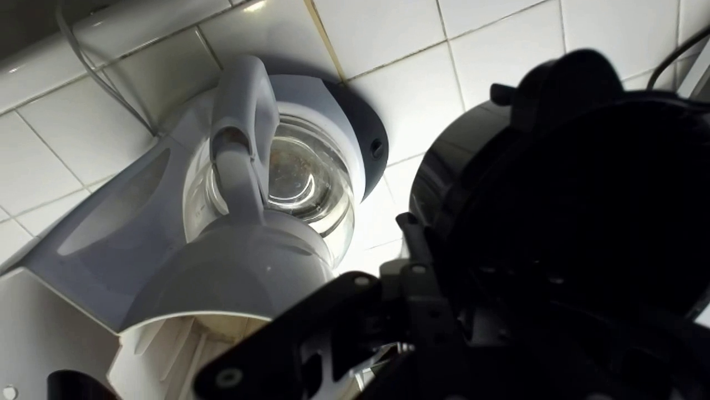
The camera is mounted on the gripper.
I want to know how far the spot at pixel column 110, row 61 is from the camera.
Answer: Depth: 40.8 cm.
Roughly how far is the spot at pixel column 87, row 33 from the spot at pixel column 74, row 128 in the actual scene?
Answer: That's roughly 11.0 cm.
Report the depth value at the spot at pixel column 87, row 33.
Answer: Maybe 39.2 cm.
